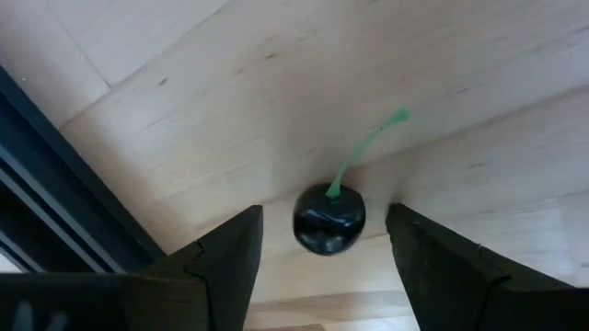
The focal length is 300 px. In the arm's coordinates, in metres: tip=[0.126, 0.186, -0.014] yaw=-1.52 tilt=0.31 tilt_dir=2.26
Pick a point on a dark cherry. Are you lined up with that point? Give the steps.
Dark cherry: at (328, 219)
Where the gripper would land: (324, 220)
Error right in the image ~ 0.004 m
Error up in the image ~ 0.014 m
Image right, in the arm's axes = (cos(yaw), sin(yaw)) = (cos(-1.52), sin(-1.52)) = (0.051, -0.999)
Image up, in the arm's axes = (-sin(yaw), cos(yaw)) = (0.999, 0.051)
Move = error right * image right + error up * image up = 0.004 * (0.051, -0.999) + 0.014 * (0.999, 0.051) = (0.014, -0.003) m
New position = tip + move = (0.126, 0.186) + (0.014, -0.003) = (0.140, 0.183) m
Length of the move = sqrt(0.014**2 + (-0.003)**2) = 0.014 m
Lined up (within 0.02 m)? 0.014 < 0.02, so yes
